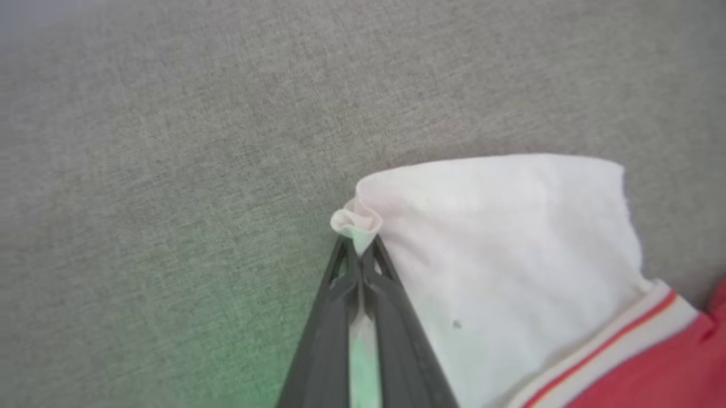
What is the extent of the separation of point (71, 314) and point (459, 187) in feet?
0.559

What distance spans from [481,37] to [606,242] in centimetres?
10.1

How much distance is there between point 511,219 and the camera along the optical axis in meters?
0.109

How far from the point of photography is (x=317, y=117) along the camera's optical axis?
0.392ft

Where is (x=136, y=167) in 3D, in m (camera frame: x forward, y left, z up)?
(0.116, 0.095, 0.011)

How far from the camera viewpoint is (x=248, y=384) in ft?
0.368

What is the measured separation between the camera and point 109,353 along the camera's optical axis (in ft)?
0.366

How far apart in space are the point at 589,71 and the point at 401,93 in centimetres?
8.6

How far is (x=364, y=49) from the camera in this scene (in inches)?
4.75

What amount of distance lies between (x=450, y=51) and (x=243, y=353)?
0.508ft

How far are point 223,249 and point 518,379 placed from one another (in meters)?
0.127

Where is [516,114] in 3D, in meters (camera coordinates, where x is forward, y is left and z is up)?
(0.123, -0.068, 0.035)

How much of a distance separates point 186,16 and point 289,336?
0.146m

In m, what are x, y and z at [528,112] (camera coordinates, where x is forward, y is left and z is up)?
(0.123, -0.074, 0.036)

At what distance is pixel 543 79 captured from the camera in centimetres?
12.3

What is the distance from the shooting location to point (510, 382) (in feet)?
0.343

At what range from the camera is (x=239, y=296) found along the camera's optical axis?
0.113 m

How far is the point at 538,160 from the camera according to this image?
115 millimetres
